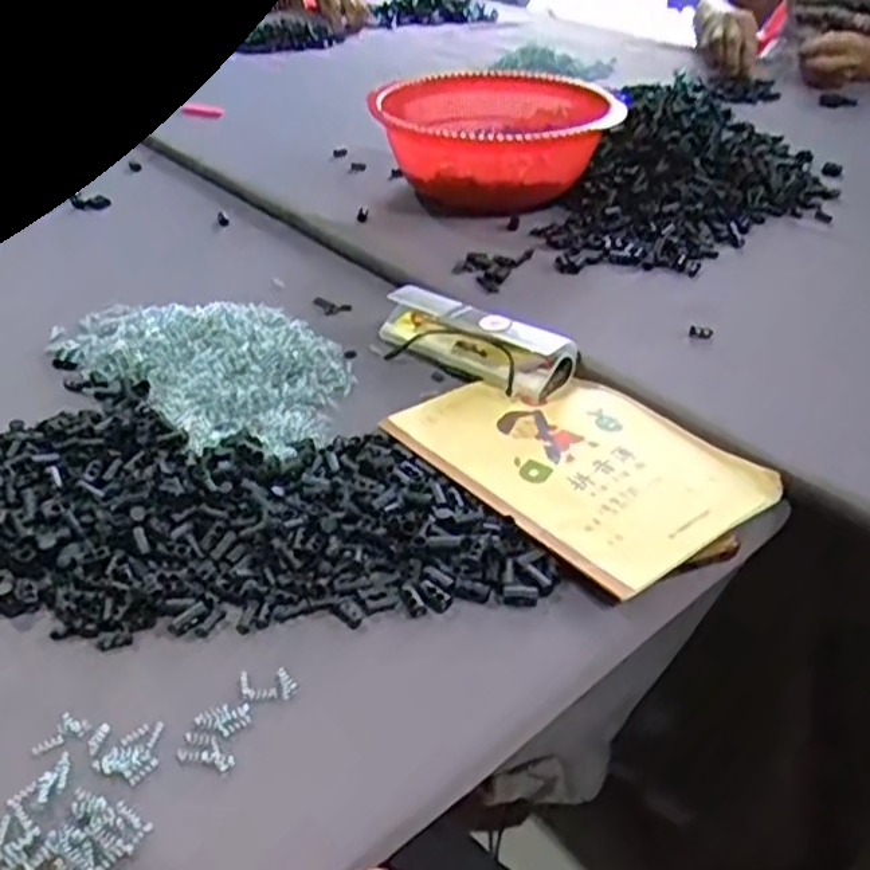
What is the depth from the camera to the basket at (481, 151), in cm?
87.0
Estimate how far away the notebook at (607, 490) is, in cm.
52.5
